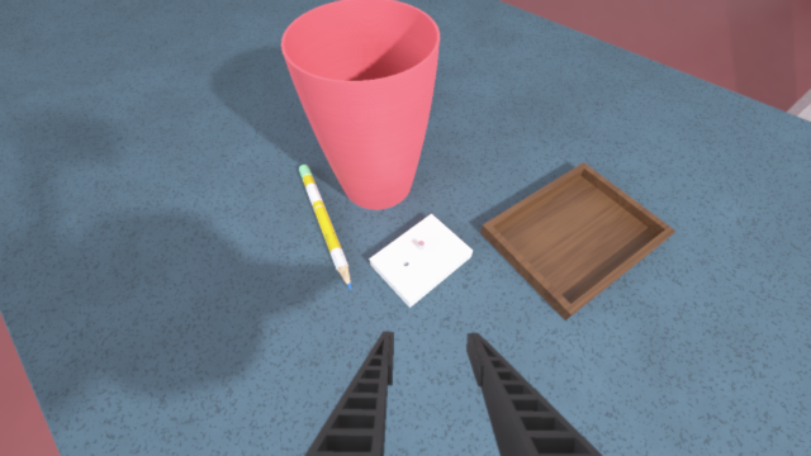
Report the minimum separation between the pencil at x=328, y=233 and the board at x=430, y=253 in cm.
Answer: 1.7 centimetres
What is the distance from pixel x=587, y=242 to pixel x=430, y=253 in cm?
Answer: 13.1 centimetres
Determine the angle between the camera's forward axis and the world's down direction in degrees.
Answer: 34 degrees
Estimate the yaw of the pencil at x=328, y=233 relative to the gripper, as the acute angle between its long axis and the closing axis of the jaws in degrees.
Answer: 66 degrees
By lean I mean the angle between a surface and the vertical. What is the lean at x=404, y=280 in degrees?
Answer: 90 degrees
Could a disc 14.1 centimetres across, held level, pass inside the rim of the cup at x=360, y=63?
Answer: No
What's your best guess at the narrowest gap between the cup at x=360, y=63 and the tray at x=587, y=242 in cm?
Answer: 7.1 centimetres
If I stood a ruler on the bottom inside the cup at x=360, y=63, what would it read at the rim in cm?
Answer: 13.3 centimetres
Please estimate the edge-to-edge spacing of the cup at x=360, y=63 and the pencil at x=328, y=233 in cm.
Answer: 2.1 centimetres
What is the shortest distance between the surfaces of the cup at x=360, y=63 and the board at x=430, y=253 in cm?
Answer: 3.1 centimetres
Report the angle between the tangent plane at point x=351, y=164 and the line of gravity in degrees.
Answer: 8 degrees
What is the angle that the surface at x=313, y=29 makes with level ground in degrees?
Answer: 88 degrees
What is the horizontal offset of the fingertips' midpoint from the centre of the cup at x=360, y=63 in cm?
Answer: 18.2 centimetres
